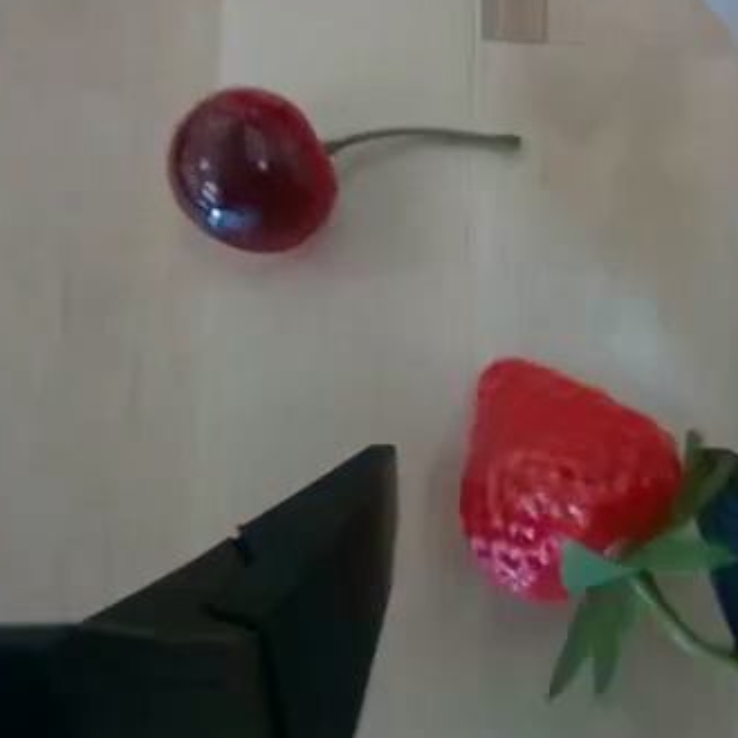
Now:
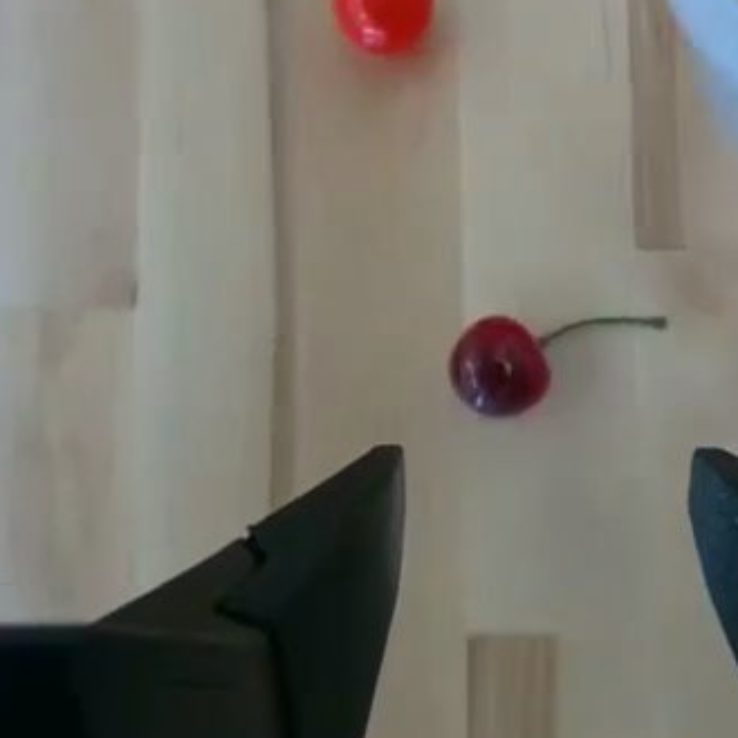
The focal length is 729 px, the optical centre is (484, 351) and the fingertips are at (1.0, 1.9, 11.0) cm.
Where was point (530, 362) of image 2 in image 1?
[306, 170]
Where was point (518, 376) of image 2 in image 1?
[282, 183]
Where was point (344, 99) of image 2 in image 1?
out of view
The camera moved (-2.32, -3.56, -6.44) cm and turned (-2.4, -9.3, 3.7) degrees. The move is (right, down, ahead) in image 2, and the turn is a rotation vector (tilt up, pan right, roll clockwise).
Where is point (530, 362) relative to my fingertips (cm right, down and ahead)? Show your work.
Same point in image 1: (306, 170)
Lens distortion: small
Without the rotation = (306, 170) rotated by (2.4, 9.3, -3.7) degrees = (414, 151)
Disparity in y = 151 - 362 = -211 px
Pixels from centre = 151 - 351 = -200 px
Depth = (focal length * move down - pixels from centre * move ahead) / disparity = (729 * (-3.56) - (-200) * (-6.44)) / (-211) = (-2595.24 - 1288) / (-211) = -3883.24 / (-211) = 18.4 cm
Right of the camera = (x - centre x) * depth / focal length = (530 - 484) * 18.4 / 729 = 1.2 cm
Down from the camera = (y - centre y) * depth / focal length = (362 - 351) * 18.4 / 729 = 0.3 cm
Offset = (right, down, depth) - fingertips = (1.2, 0.3, 18.4) - (1.0, 1.9, 11.0) = (0.2, -1.6, 7.4) cm
Would closing now pinch that exact spot? no
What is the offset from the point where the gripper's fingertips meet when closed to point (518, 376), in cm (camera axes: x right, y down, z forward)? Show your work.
Same point in image 1: (282, 183)
Lens distortion: small
Without the rotation = (282, 183) rotated by (2.4, 9.3, -3.7) degrees = (392, 166)
Disparity in y = 166 - 376 = -210 px
Pixels from centre = 166 - 351 = -185 px
Depth = (focal length * move down - pixels from centre * move ahead) / disparity = (729 * (-3.56) - (-185) * (-6.44)) / (-210) = (-2595.24 - 1191.4) / (-210) = -3786.64 / (-210) = 18.0 cm
Right of the camera = (x - centre x) * depth / focal length = (518 - 484) * 18.0 / 729 = 0.8 cm
Down from the camera = (y - centre y) * depth / focal length = (376 - 351) * 18.0 / 729 = 0.6 cm
Offset = (right, down, depth) - fingertips = (0.8, 0.6, 18.0) - (1.0, 1.9, 11.0) = (-0.2, -1.3, 7.0) cm
Would closing now pinch that exact spot? no
